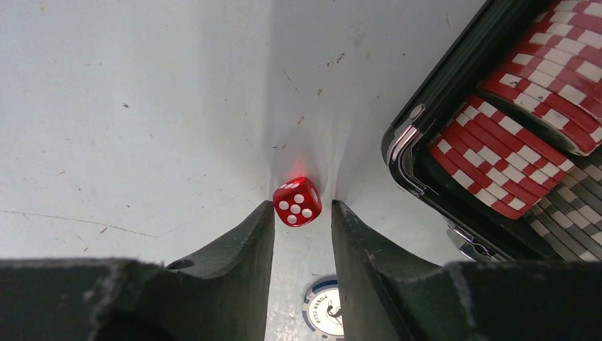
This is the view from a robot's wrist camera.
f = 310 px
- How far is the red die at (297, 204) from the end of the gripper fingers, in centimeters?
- My estimate: 0.7 centimeters.
